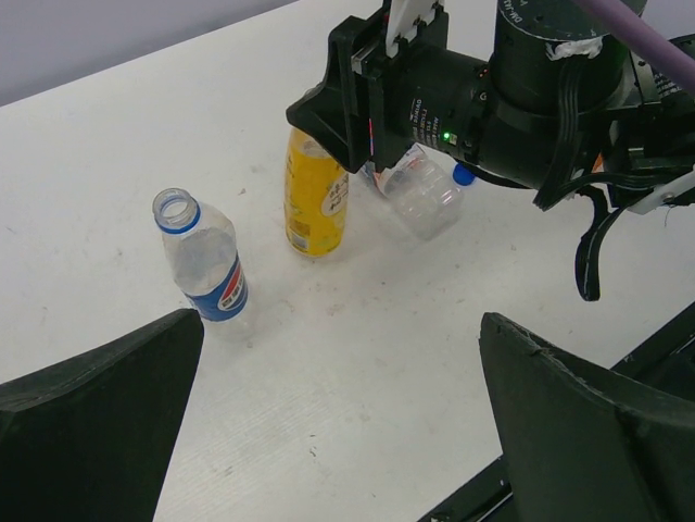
Question: In normalised coordinates running from -1 at the right edge to +1 at the left edge, is the blue label at column 218, row 305's horizontal coordinate positive or negative?
Options: negative | positive
Answer: positive

Question: If the photo were rotated 360 degrees, which side would the bottle at column 200, row 236 end up on, left or right?
Options: right | left
Answer: left

